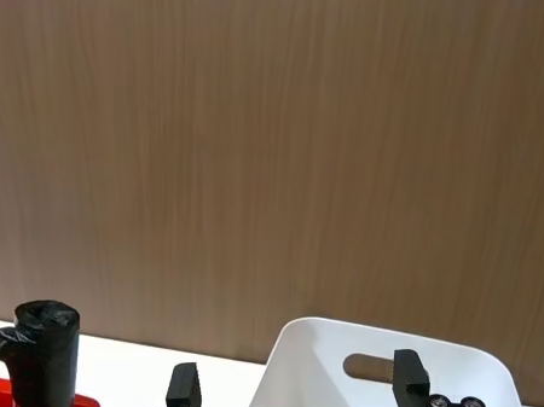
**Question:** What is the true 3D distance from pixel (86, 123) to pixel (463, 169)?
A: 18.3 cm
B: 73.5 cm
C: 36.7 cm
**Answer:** C

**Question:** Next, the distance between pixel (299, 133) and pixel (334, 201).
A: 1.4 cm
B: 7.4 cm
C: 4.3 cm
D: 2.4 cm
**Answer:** B

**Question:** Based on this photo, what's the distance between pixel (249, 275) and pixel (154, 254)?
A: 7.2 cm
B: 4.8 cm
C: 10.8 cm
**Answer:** C

